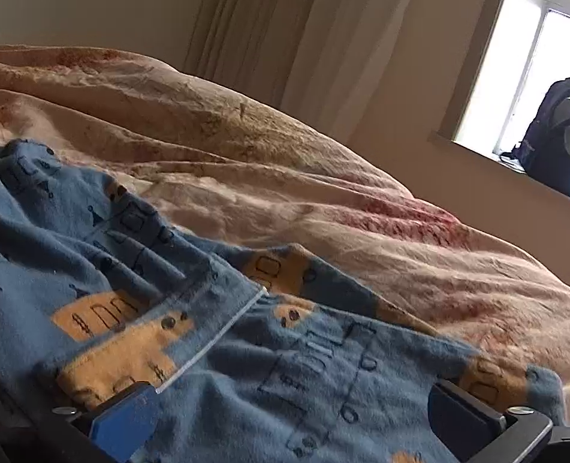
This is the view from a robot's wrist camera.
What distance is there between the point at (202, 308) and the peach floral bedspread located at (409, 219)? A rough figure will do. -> 10 in.
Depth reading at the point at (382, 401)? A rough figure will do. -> 8 in.
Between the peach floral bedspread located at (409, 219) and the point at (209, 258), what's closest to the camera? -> The point at (209, 258).
